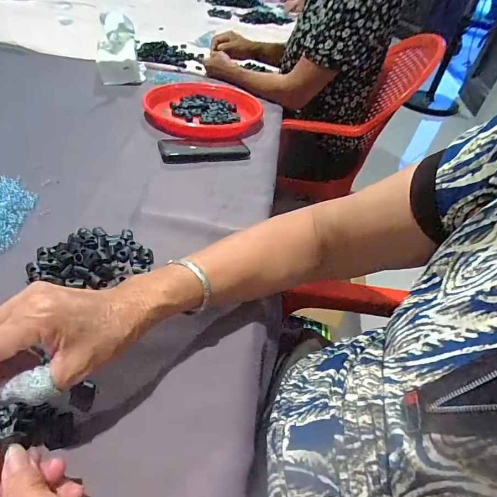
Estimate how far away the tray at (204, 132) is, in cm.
73.9
